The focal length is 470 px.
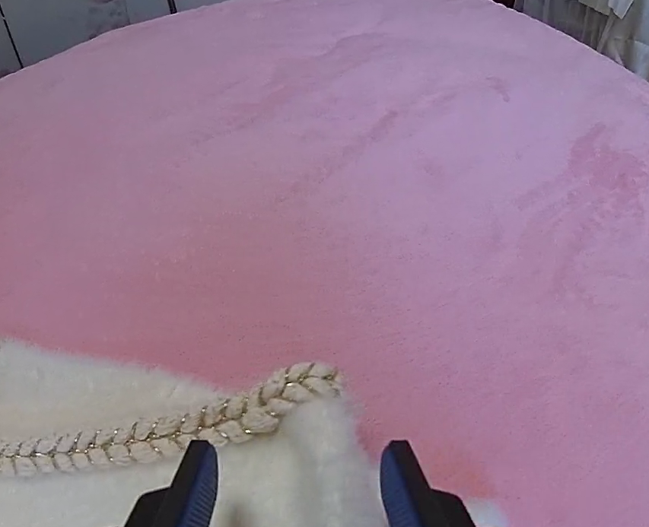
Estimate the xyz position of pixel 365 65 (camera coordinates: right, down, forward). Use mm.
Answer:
(47, -222, 485)

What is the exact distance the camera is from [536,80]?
42.1cm

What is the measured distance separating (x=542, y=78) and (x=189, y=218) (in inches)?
15.07

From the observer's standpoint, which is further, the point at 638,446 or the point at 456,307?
the point at 456,307

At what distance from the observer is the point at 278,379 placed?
0.16 metres

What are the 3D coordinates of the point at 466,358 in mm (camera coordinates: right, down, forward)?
(62, 40, 192)

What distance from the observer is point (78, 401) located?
6.97 inches

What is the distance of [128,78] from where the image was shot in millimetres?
612

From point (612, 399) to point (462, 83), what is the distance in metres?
0.35

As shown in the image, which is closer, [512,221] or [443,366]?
[443,366]

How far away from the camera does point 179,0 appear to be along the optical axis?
1.53 m

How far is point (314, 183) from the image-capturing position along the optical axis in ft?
1.00

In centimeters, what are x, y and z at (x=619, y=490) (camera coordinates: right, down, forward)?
(11.6, 8.1, 13.7)

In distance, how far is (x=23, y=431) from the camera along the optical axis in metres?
0.16

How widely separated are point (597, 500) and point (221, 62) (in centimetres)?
62.1

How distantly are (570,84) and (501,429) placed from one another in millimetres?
407

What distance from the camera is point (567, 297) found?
210 mm

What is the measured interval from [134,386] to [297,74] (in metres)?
0.41

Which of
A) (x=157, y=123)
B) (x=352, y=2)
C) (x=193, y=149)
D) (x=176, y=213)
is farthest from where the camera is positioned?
(x=352, y=2)

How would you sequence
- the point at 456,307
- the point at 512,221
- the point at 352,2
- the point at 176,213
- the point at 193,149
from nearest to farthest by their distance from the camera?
1. the point at 456,307
2. the point at 512,221
3. the point at 176,213
4. the point at 193,149
5. the point at 352,2

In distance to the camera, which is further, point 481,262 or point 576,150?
point 576,150

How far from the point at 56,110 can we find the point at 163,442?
618 millimetres

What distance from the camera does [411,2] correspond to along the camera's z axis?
749mm
